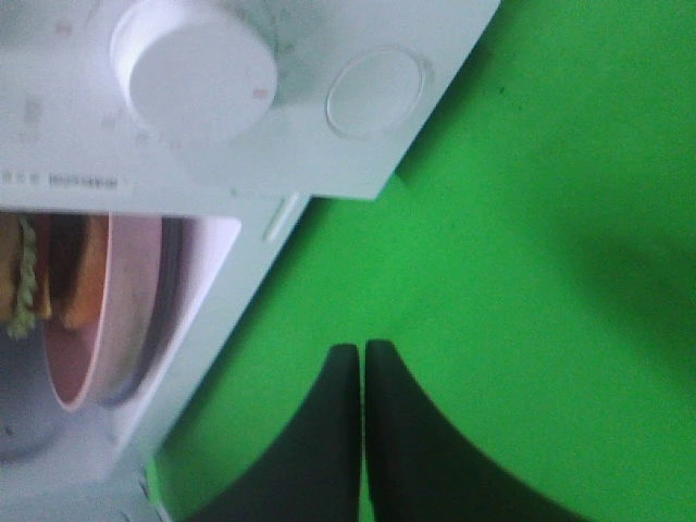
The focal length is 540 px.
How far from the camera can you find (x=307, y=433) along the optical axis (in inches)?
3.11

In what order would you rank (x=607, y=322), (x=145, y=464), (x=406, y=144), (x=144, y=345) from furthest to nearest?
1. (x=145, y=464)
2. (x=144, y=345)
3. (x=406, y=144)
4. (x=607, y=322)

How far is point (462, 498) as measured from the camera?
6.4 cm

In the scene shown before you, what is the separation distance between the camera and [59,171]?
0.16m

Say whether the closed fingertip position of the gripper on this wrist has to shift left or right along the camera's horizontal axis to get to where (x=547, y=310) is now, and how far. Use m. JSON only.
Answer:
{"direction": "right", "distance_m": 0.063}

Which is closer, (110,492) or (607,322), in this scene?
(607,322)

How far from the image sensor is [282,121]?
0.543 feet

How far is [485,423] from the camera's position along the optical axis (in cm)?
18.8

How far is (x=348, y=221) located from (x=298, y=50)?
116 millimetres

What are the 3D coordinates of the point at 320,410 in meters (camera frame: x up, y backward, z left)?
(-0.027, -0.086, 0.005)

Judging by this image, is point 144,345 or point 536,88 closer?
point 536,88

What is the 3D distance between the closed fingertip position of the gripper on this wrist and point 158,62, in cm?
8.2

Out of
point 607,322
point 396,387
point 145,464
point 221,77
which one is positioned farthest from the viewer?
point 145,464

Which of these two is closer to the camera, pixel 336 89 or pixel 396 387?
pixel 396 387

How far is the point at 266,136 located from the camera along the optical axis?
16.8cm

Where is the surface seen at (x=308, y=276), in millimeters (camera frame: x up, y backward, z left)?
(-18, -276, 21)

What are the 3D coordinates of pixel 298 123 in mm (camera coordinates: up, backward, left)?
(37, -169, 16)

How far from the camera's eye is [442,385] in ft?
0.67

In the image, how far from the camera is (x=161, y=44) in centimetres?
11.8

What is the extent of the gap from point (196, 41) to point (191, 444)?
1.005 feet

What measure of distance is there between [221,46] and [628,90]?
11.7 cm

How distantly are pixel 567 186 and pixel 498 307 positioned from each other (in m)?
0.05

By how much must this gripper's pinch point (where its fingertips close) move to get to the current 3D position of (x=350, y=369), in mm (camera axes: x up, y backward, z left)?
(7, 19, 0)

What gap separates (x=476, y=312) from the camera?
19.5 centimetres

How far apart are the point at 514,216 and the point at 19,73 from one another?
14.9 cm

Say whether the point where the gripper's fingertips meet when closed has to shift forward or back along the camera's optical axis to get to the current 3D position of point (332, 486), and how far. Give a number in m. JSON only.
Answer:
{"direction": "back", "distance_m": 0.055}

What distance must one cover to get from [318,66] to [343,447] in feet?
0.36
